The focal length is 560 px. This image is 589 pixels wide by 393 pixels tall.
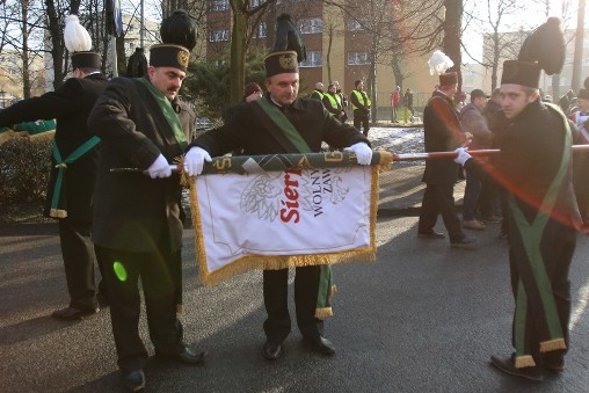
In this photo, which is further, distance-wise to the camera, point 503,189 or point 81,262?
point 81,262

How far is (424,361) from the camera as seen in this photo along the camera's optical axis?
390 cm

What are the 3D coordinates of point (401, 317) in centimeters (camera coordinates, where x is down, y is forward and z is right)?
(99, 471, 90)

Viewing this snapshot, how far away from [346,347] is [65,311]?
2330mm

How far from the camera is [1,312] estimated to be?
487cm

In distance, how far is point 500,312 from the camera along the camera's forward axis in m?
4.81

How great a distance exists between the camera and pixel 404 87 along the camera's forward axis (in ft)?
139

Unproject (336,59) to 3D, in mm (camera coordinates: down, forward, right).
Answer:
(-10542, 42240, 3264)

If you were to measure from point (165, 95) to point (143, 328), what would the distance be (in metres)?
1.92

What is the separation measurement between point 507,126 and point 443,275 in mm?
2469

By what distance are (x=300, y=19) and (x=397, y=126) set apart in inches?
359

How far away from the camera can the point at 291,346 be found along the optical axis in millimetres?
4156

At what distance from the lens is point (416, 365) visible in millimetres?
3827

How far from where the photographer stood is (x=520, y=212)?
3.63 meters

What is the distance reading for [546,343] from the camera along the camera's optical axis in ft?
11.7

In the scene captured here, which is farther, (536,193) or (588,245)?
(588,245)

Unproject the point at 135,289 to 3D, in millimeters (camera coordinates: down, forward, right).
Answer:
(580, 3616, -1006)

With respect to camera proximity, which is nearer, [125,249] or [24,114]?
[125,249]

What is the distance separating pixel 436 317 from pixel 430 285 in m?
0.81

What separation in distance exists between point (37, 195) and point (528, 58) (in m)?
7.28

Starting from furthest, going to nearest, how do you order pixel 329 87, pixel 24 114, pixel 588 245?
pixel 329 87
pixel 588 245
pixel 24 114

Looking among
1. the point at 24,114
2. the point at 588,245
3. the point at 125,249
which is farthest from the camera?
the point at 588,245

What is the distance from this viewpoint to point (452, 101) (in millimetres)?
7186
